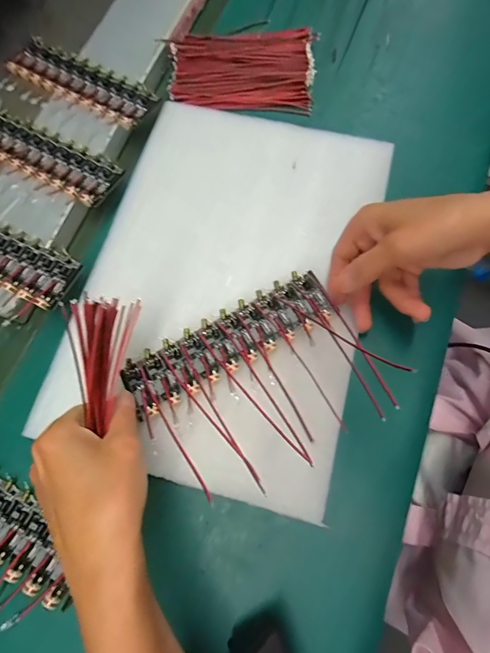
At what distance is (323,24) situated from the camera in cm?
38.1

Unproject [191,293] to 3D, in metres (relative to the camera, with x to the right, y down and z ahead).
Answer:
(-0.043, -0.027, 0.298)

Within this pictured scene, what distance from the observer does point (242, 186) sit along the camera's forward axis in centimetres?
32.2

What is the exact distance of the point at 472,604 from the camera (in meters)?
0.189

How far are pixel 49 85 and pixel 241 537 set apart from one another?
426 millimetres

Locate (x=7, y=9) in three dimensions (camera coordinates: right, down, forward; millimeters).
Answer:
(-271, -364, 430)

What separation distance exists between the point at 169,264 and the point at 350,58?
0.287 m

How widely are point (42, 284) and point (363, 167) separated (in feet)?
0.919

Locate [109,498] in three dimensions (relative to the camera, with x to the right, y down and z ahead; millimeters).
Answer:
(-66, 84, 187)

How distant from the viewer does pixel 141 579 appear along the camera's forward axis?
0.179 meters

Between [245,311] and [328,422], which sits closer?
[328,422]

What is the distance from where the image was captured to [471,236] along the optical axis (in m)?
0.213

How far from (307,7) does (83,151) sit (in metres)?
0.286

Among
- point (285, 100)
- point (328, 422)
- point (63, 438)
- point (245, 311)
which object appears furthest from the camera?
point (285, 100)

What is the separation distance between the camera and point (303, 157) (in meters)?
0.325

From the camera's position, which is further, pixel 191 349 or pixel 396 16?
pixel 396 16

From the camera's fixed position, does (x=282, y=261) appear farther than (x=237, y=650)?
Yes

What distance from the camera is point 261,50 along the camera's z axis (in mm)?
364

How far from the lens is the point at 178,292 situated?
0.980 ft

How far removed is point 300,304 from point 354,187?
0.119 m

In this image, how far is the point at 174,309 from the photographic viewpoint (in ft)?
0.956

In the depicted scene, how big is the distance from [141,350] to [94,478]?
4.11 inches

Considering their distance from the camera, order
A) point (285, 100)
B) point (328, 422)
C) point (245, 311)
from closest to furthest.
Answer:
point (328, 422) < point (245, 311) < point (285, 100)
